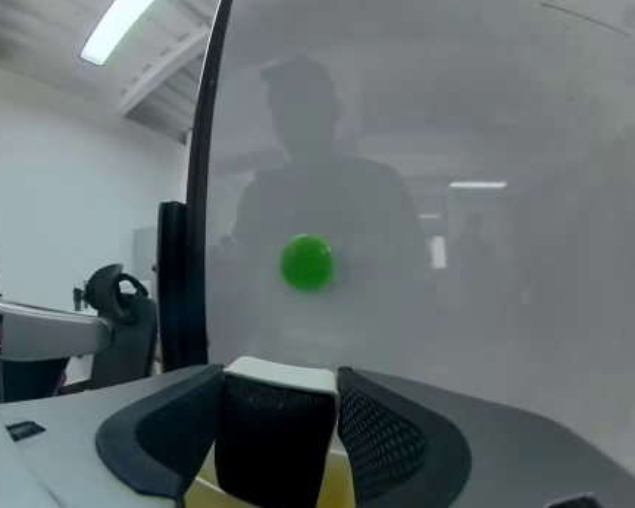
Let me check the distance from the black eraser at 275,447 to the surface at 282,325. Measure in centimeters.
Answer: ~6.7 centimeters
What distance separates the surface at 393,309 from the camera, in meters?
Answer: Around 0.115 meters.
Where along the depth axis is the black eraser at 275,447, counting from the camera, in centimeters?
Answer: 8.1 centimeters from the camera.
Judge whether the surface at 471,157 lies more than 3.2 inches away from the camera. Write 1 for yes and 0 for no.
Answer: 1
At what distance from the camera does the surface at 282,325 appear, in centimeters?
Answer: 13.1 centimeters, roughly.
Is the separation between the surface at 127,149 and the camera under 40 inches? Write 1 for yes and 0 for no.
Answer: 0
